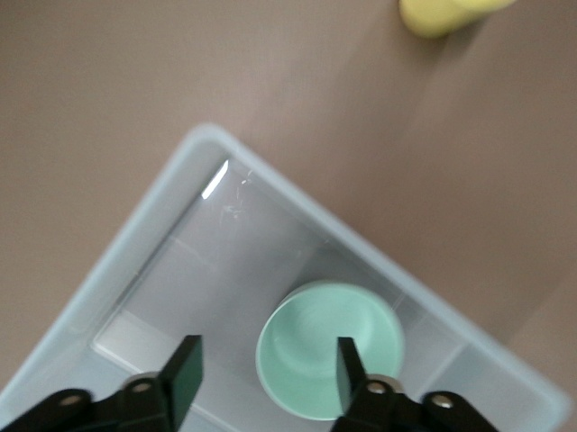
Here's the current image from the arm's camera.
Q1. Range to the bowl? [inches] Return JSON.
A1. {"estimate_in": 13.5}

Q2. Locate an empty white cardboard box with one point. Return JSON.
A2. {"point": null}

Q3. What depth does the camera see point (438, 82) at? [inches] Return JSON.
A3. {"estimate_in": 12.0}

